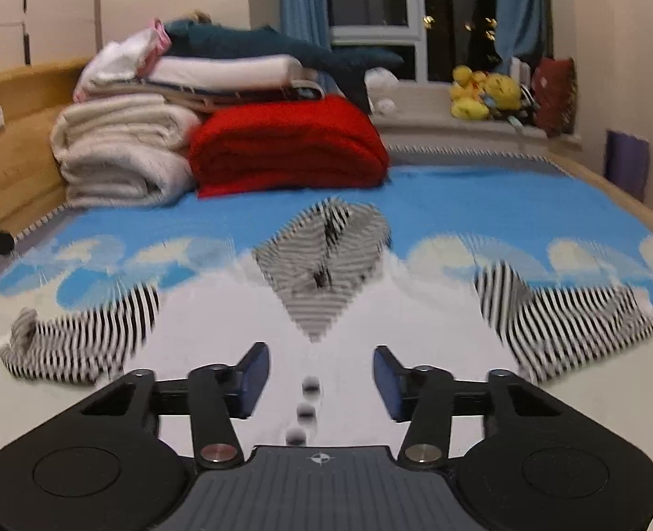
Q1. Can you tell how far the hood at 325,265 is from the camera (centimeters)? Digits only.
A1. 58.7

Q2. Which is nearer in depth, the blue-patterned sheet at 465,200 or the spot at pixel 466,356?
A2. spot at pixel 466,356

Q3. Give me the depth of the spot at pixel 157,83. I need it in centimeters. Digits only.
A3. 89.4

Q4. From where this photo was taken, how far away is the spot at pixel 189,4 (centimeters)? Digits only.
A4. 108.7

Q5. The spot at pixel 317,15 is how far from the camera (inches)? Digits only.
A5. 62.1

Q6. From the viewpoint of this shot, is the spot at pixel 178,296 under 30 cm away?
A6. no

